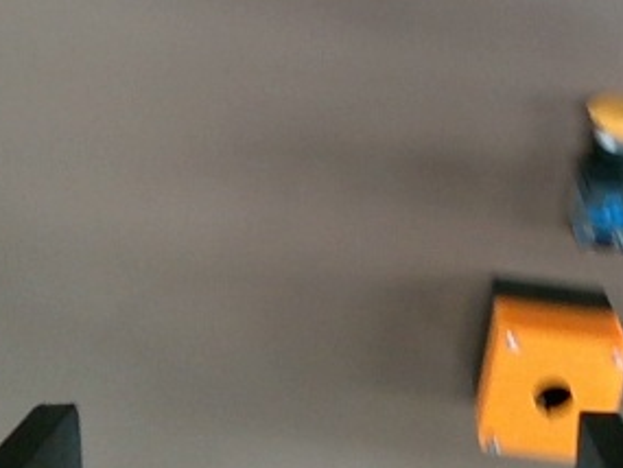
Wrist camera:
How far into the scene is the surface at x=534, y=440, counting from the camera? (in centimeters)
48.3 centimeters.
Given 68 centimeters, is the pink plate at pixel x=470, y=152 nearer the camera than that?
Not in view.
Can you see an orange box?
Yes.
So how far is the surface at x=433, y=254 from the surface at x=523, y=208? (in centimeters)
6.0 centimeters.
